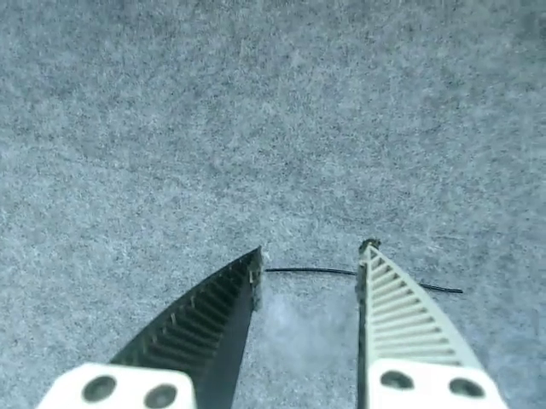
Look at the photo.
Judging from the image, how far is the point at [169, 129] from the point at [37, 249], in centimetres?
12.1

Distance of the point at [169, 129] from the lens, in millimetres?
225

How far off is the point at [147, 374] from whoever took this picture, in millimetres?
77

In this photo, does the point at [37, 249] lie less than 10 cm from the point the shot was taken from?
Nope.

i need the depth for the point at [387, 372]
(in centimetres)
7.6

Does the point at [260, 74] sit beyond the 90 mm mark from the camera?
Yep.

